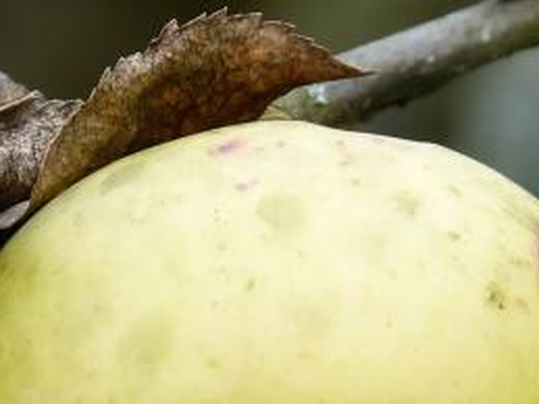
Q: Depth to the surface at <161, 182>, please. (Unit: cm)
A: 30.7 cm.
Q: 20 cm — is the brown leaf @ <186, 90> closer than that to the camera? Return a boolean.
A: False
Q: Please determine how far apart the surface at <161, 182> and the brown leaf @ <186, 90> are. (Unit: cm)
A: 2.2 cm.
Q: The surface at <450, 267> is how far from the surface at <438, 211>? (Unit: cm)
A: 0.7 cm.
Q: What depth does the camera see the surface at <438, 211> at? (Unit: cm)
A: 30.4 cm.
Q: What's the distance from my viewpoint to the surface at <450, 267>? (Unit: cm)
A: 29.9 cm.
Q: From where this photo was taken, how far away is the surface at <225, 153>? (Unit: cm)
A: 30.9 cm.
